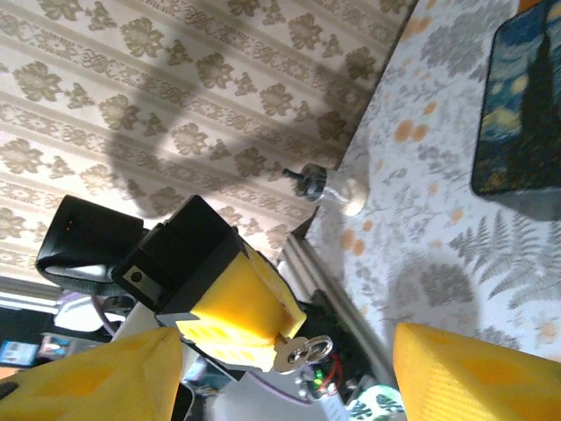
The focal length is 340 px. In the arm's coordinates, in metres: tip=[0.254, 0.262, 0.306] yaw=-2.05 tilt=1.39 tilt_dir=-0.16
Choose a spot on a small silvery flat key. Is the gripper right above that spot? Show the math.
Small silvery flat key: pixel (291, 354)
Where the gripper would land: right of the image
Offset right in the image ≈ -0.033 m
Offset up in the image ≈ 0.011 m
Image right, in the arm's axes = (cos(yaw), sin(yaw)) = (cos(-2.05), sin(-2.05)) = (-0.461, -0.887)
Image up, in the arm's axes = (-sin(yaw), cos(yaw)) = (0.887, -0.461)
Move = offset right * image right + offset up * image up = -0.033 * (-0.461, -0.887) + 0.011 * (0.887, -0.461) = (0.025, 0.024) m
Target = tip + move = (0.254, 0.262) + (0.025, 0.024) = (0.279, 0.286) m
Distance to move = sqrt(0.025^2 + 0.024^2) = 0.035 m
Lined up (within 0.02 m)? 0.035 >= 0.02, so no
